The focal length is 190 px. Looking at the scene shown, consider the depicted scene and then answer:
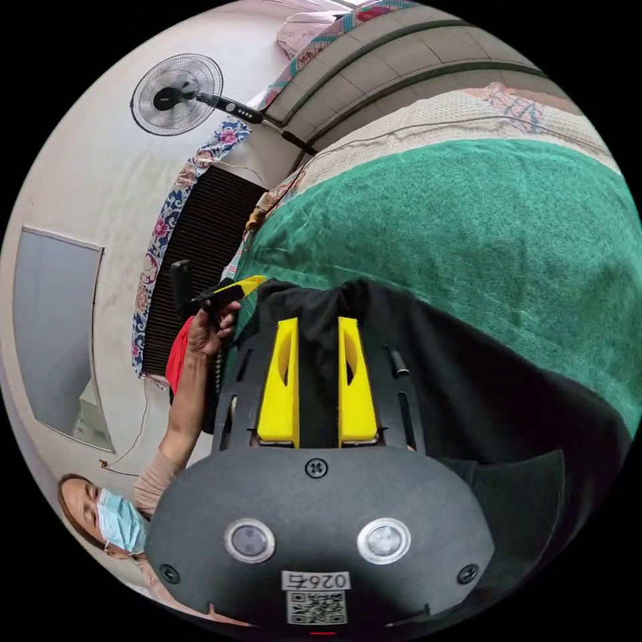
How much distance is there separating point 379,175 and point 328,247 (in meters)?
0.130

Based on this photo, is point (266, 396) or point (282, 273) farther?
point (282, 273)

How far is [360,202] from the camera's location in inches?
8.74

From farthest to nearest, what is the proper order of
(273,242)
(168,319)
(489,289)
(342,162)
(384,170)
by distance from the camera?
1. (168,319)
2. (273,242)
3. (342,162)
4. (384,170)
5. (489,289)

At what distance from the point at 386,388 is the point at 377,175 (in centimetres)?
26.8

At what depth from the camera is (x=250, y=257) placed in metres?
0.715

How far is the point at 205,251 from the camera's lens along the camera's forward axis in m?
0.899

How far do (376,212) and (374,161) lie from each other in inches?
4.86

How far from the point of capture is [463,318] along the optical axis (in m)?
0.121

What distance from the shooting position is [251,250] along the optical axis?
2.267 feet

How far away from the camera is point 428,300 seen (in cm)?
14.7

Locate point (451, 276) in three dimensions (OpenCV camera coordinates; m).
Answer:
(0.107, -0.040, 0.130)

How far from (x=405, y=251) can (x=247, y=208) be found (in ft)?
3.631

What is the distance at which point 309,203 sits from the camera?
0.359 meters

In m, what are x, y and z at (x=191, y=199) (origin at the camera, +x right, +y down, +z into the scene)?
(-0.712, -0.680, 0.743)

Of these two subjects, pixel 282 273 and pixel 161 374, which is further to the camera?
pixel 161 374

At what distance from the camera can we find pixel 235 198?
2.865 feet

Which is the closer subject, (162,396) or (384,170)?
(384,170)

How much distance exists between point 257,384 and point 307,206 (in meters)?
0.400

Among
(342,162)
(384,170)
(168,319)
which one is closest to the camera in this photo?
(384,170)

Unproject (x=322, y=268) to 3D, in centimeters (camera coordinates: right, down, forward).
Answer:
(0.1, -8.8, 28.7)

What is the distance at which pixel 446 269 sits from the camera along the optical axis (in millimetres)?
134

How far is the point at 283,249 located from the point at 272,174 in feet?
3.317
